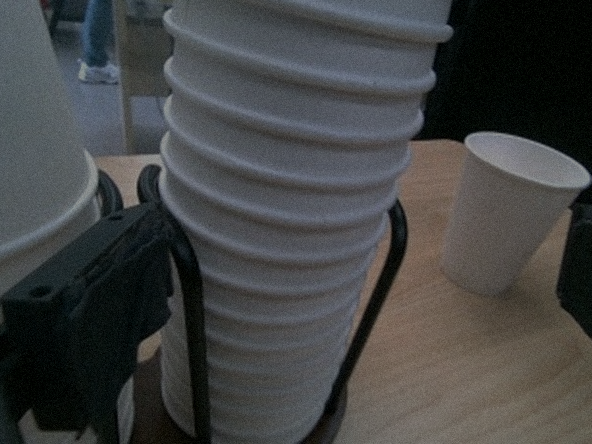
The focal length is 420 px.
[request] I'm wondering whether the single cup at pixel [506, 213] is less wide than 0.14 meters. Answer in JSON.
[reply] {"result": true}
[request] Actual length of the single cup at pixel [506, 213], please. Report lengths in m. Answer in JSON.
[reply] {"result_m": 0.124}
